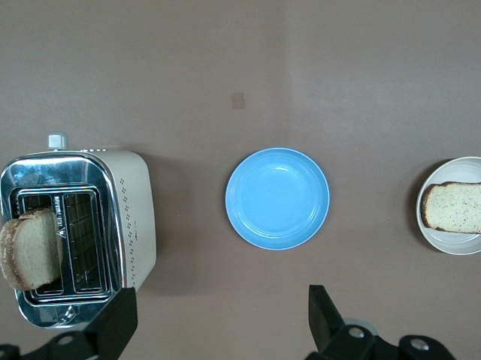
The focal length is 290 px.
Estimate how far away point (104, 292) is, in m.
0.41
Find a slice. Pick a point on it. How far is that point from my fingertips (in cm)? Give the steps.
Where the fingertips would meet: at (224, 293), depth ≈ 16.4 cm
Slice: at (449, 204), depth ≈ 57.1 cm
Ahead = object depth - fingertip depth = 57.1 - 16.4 = 40.7 cm
Right of the fingertips ≈ 42.0 cm
Down from the fingertips ≈ -2.1 cm
Total distance = sqrt(ahead^2 + right^2 + down^2) = sqrt(40.7^2 + 42.0^2 + (-2.1)^2) = 58.5 cm
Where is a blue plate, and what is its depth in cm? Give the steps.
Location: (278, 189)
Edges: (225, 198), (329, 198)
Size in pixels = 329 - 225 = 104 px
True size ≈ 19.9 cm
Distance = focal length * true size / size in pixels = 290 * 19.9 / 104 = 55.5 cm
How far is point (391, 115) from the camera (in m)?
0.56
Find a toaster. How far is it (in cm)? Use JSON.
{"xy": [95, 189], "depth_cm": 38.4}
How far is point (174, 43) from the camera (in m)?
0.54
